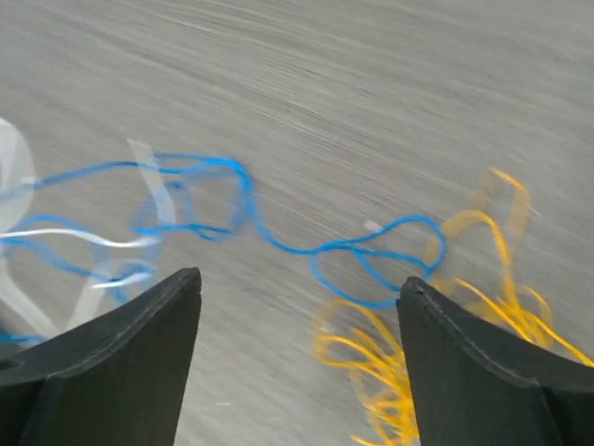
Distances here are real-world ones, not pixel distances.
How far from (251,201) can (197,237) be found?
0.043 m

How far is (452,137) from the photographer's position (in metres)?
0.252

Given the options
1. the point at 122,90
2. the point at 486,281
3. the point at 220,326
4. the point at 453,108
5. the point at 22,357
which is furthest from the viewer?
the point at 122,90

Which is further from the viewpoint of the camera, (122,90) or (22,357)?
(122,90)

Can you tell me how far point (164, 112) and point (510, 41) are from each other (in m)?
0.225

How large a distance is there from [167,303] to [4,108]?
0.375 meters

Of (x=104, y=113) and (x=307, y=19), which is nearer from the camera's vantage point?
(x=307, y=19)

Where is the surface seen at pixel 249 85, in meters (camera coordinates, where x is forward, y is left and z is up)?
(0.309, 0.031, 0.090)

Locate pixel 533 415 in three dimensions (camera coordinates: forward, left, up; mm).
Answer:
(62, -32, -26)

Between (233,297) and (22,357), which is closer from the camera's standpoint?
(22,357)

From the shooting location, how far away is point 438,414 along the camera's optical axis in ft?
0.346

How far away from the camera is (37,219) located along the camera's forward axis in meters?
0.360

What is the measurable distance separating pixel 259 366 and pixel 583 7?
10.18 inches

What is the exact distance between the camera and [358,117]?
0.903 feet

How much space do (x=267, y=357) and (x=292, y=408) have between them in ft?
0.101

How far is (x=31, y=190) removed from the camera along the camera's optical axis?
36.9cm

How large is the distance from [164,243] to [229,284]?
0.057m

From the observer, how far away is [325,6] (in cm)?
29.9

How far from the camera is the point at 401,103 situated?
0.267 m

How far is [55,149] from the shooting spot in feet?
1.205

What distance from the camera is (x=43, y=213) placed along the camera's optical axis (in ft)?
1.178

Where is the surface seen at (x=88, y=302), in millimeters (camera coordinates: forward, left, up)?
(326, 144, -55)

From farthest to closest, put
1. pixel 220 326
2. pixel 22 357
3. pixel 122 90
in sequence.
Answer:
pixel 122 90 > pixel 220 326 > pixel 22 357
